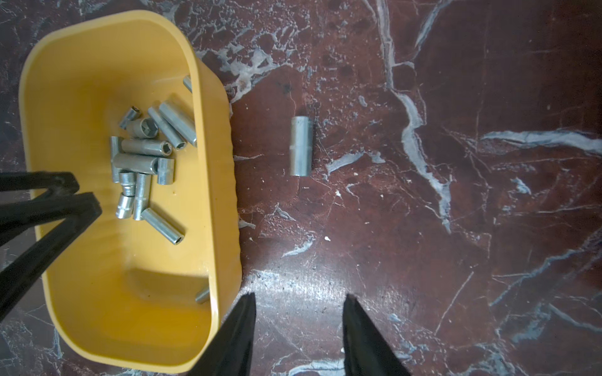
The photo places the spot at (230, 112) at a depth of 20.6 centimetres.
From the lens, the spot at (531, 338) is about 16.9 centimetres away.
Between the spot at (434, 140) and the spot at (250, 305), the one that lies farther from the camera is the spot at (434, 140).
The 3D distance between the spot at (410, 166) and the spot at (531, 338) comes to 15.9 centimetres.
